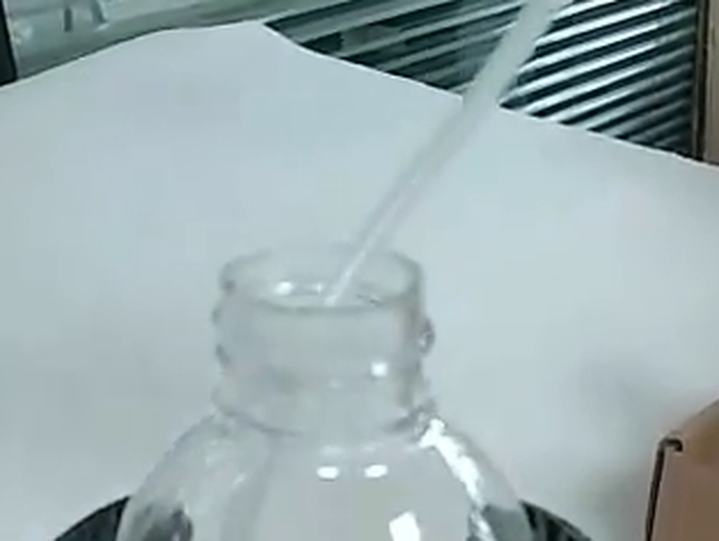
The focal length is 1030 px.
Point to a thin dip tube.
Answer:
[465,106]

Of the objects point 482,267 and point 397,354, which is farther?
point 482,267

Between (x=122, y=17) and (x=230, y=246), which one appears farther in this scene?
(x=122, y=17)

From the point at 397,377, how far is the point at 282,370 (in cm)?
1.3

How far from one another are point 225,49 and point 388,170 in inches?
9.29

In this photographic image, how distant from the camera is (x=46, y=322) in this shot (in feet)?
1.304

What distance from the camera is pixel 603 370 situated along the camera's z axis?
372 mm

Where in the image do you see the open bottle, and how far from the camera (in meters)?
(317,349), 0.108 meters

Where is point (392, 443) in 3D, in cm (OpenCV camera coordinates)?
(0.4, 1.9, 11.2)

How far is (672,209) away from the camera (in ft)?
1.628

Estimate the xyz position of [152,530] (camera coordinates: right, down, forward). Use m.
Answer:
(-0.023, 0.029, 0.113)

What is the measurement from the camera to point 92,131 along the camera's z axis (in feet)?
1.901

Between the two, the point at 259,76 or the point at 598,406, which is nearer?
the point at 598,406

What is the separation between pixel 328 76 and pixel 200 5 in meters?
0.265

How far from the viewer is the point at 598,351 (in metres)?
0.383

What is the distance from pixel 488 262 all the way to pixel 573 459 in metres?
0.136

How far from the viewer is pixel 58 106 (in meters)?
0.618

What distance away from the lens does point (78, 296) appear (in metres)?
0.415

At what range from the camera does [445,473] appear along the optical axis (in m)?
0.114
